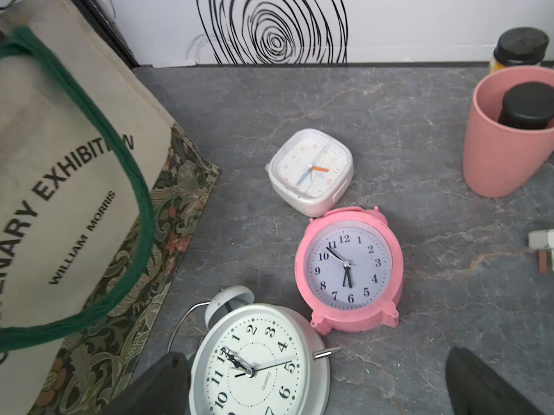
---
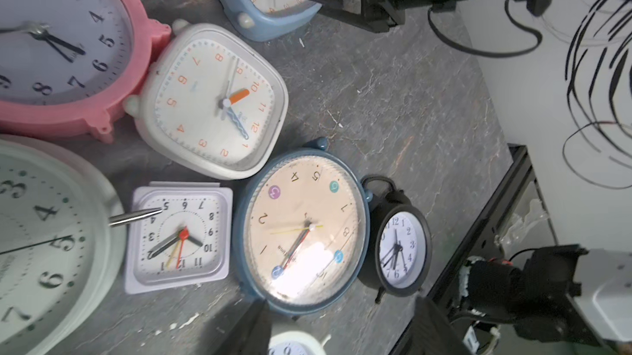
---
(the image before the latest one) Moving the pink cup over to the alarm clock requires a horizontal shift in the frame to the left.
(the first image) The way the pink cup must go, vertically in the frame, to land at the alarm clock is down.
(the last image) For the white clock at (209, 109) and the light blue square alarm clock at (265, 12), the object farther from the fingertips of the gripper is the light blue square alarm clock.
